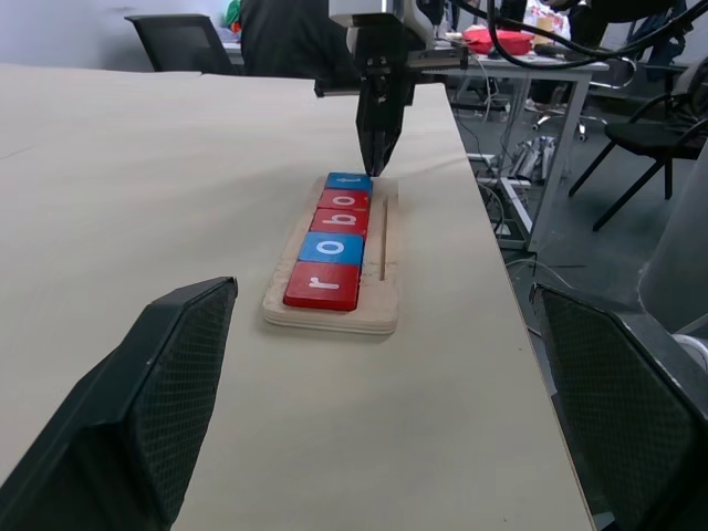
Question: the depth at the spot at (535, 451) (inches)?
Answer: 5.8 in

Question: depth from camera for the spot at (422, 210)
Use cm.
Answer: 31.5 cm

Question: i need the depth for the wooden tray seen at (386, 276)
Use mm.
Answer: 220 mm

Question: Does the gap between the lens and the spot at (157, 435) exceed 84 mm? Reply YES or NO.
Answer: NO

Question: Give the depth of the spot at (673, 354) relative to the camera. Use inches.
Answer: 2.6 in

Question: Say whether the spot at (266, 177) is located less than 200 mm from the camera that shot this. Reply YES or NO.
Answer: NO

